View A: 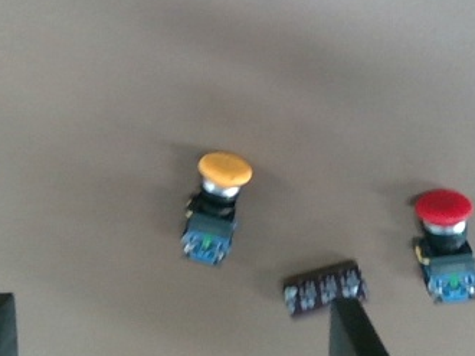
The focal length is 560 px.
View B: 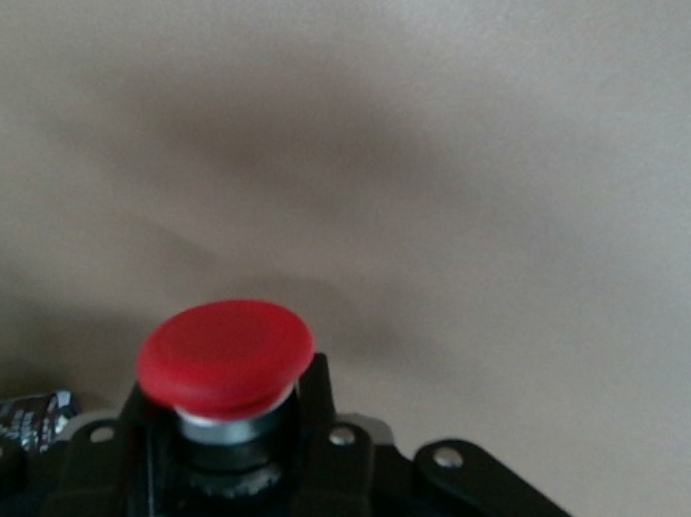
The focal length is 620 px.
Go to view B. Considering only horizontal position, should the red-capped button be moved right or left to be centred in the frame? right
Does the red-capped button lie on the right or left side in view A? right
